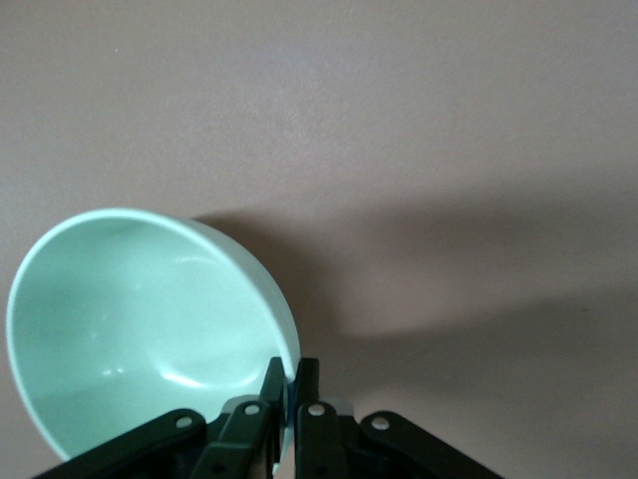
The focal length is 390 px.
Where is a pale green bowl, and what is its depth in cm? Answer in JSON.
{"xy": [143, 316], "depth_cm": 20.0}
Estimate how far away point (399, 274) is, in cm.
18.8
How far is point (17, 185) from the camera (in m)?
0.22
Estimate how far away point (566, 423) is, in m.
0.18
